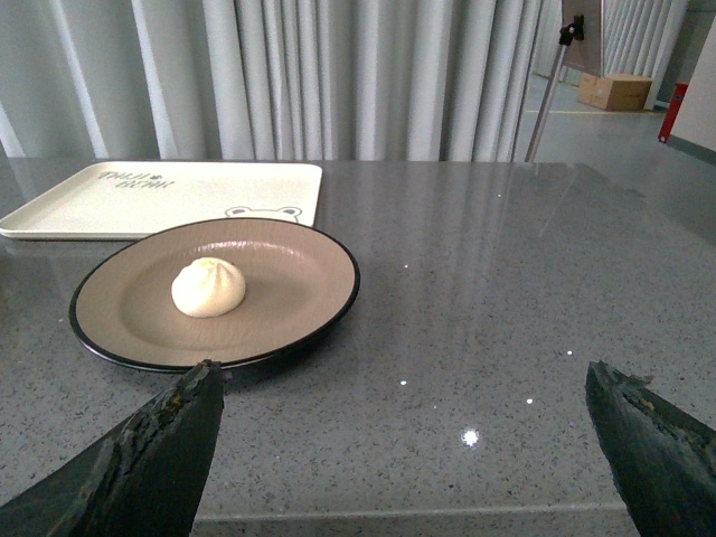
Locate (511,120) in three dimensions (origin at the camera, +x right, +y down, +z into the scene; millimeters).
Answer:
(272, -272, 786)

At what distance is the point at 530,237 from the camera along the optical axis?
547 mm

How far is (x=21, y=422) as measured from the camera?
29.3cm

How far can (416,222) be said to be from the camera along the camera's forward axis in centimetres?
58.3

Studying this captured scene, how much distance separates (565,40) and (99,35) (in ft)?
3.49

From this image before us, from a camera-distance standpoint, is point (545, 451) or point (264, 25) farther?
point (264, 25)

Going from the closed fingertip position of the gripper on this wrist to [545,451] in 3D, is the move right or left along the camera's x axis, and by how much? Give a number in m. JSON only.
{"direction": "right", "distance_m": 0.110}

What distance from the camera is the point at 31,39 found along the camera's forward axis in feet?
2.44

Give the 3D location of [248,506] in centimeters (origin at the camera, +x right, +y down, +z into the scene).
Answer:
(-6.1, 12.9, 24.6)

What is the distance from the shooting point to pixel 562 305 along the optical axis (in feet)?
1.38

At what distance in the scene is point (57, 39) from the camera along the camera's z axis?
0.73 metres

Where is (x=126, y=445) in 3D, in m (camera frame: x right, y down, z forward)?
(-0.037, 0.027, 0.070)

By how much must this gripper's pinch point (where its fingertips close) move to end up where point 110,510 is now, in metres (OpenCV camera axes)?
(-0.043, 0.011, -0.038)

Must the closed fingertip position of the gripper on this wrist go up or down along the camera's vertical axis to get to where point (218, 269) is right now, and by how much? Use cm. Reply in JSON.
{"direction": "up", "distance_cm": 2.6}

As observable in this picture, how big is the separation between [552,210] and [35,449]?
619mm

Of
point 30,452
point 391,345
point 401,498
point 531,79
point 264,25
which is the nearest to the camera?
point 401,498

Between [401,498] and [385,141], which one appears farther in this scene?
[385,141]

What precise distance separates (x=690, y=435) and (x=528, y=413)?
0.25 m

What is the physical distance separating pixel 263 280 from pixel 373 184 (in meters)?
0.34

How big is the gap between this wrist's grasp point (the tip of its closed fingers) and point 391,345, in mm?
270

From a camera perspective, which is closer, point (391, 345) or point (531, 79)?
point (391, 345)

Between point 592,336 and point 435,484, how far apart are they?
0.688ft

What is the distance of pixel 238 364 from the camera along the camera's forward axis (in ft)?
0.91

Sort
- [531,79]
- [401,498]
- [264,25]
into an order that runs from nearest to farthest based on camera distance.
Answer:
[401,498], [264,25], [531,79]

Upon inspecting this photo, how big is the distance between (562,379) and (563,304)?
10.8 centimetres

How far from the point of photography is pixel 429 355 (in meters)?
0.36

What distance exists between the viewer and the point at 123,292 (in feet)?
1.23
